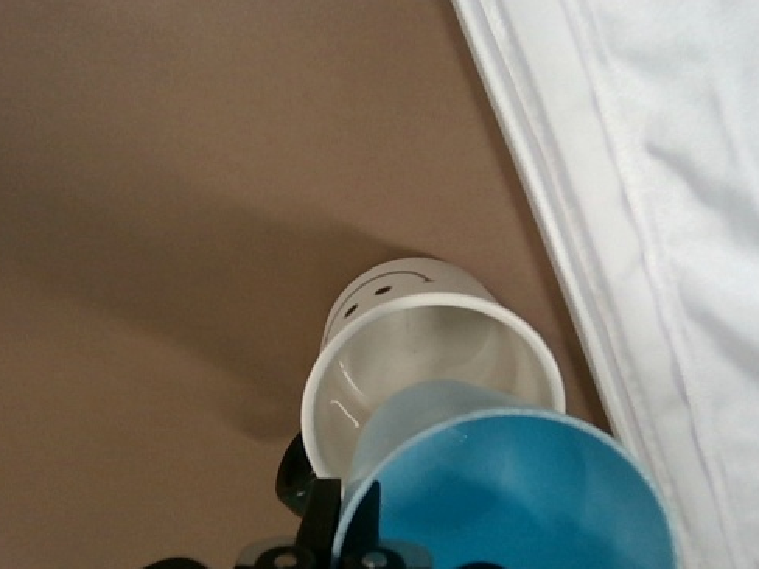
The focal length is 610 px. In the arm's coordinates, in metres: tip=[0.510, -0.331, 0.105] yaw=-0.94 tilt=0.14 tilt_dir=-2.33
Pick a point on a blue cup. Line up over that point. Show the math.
Blue cup: pixel (496, 479)
Going straight down, the gripper lands at: (354, 376)
Gap right in the image ≈ 0.048 m
Gap up in the image ≈ -0.002 m
Image right, in the arm's axes = (cos(yaw), sin(yaw)) = (cos(-0.94), sin(-0.94)) = (0.590, -0.808)
Image up, in the arm's axes = (-sin(yaw), cos(yaw)) = (0.808, 0.590)
Move = gap right · image right + gap up · image up = 0.048 · (0.590, -0.808) + (-0.002) · (0.808, 0.590) = (0.027, -0.040) m
Target = tip + move = (0.510, -0.331) + (0.027, -0.040) = (0.537, -0.371) m
Distance to move = √(0.027² + (-0.040)²) = 0.048 m
Already lined up (within 0.02 m)? 0.048 ≥ 0.02, so no
